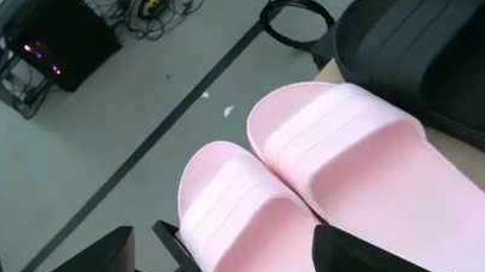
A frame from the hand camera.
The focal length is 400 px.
The end effector reaches the black slide near <435, 49> with its fingertips after moving 0.16 meters to the right, 0.04 meters up and 0.19 meters forward.
The off-center distance of the strap near <424, 21> from the gripper centerline is 0.16 meters to the right.
In the gripper's forward direction, the gap from the tips to the strap near <424, 21> measures 0.21 meters.
